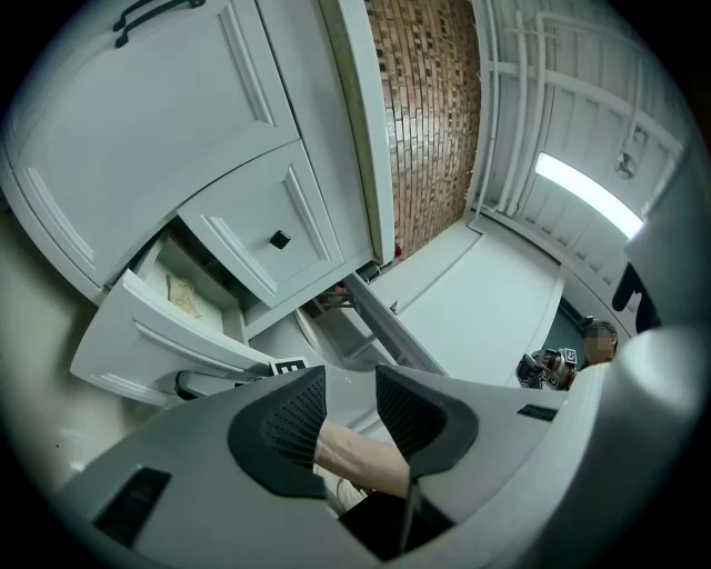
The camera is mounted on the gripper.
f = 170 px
pixel (340, 329) range from camera - 4.2 feet.
depth of pixel (248, 201) - 0.7 feet.
pixel (463, 182) z-depth - 4.6 feet.
